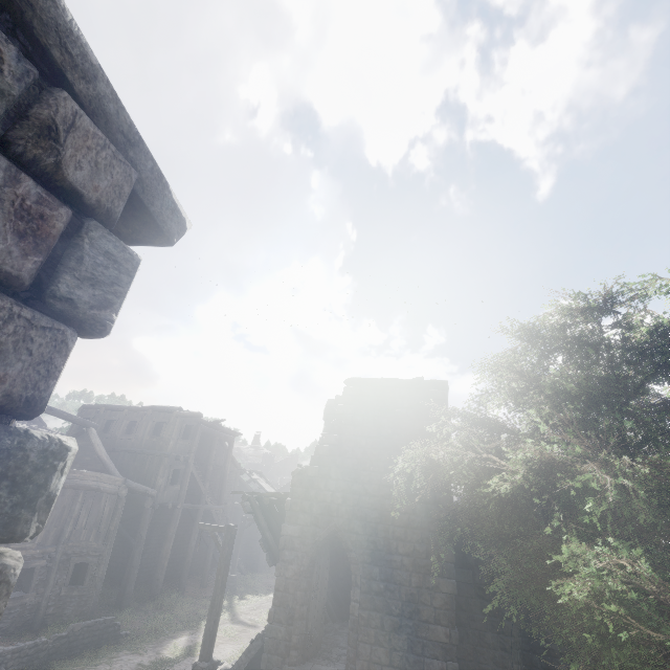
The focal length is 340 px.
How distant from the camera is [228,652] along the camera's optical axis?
44.6 feet

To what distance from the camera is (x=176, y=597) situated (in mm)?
19016

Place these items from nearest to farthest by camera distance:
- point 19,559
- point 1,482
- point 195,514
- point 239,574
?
point 1,482
point 19,559
point 195,514
point 239,574

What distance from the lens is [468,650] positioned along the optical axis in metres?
10.8

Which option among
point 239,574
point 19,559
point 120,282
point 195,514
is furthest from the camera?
point 239,574

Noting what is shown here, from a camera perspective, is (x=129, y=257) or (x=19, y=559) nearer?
(x=19, y=559)

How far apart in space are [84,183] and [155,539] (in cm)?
2767

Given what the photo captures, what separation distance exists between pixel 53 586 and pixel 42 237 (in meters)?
20.5

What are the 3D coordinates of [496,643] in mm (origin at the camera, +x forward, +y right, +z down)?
(10719, 5175, 9865)

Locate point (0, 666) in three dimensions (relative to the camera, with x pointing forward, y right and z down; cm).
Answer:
(1002, -1000, 991)

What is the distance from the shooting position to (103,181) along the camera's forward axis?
153 centimetres

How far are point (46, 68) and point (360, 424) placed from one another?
43.4 feet

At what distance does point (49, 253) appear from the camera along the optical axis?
135 centimetres

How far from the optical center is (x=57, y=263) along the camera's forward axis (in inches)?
54.2

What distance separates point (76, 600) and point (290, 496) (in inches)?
467

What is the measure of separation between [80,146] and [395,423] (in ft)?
42.9

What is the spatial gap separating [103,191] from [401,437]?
42.3 feet

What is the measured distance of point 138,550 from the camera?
1822 cm

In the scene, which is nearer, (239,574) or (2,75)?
(2,75)

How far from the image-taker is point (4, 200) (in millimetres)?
1182

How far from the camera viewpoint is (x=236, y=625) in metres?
17.2

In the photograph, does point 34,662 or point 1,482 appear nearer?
point 1,482

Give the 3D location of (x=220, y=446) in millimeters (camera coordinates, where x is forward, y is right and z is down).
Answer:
(29562, -10116, 9839)
